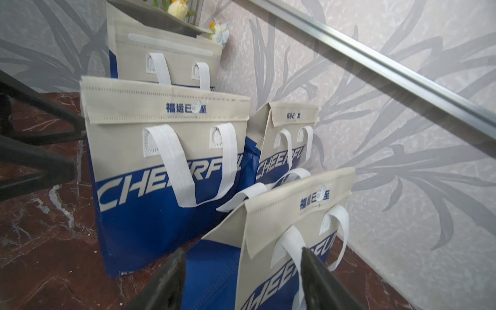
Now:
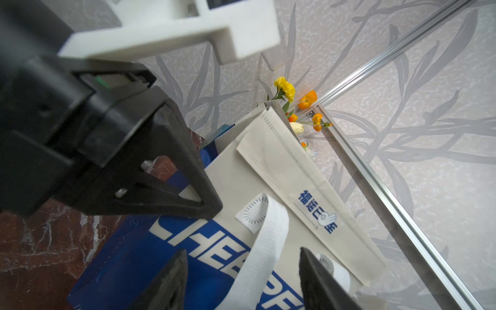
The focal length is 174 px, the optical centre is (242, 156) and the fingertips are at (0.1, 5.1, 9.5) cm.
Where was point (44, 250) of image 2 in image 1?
[28, 240]
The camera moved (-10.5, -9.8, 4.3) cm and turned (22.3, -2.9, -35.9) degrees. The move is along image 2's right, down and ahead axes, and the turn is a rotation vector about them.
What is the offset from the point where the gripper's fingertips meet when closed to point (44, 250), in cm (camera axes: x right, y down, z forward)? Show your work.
Same point in image 1: (28, 240)
Lens distortion: small
Corrected for the turn = (28, 240) rotated by (-22.3, 2.9, 35.9) degrees = (-2, 163)
Disparity in y = 163 - 250 = -87 px
Pixels from centre = 163 - 156 = 7 px
Depth = (focal length * move down - pixels from centre * move ahead) / disparity = (174 * (-9.8) - 7 * 4.3) / (-87) = (-1705.2 - 30.1) / (-87) = -1735.3 / (-87) = 19.9 cm
Right of the camera ~ -22.7 cm
Down from the camera ~ 10.0 cm
Offset = (right, down, depth) - fingertips = (-22.7, 10.0, 19.9) - (0.1, 5.1, 9.5) = (-22.8, 4.9, 10.4) cm
Is that point where the fingertips would close? no
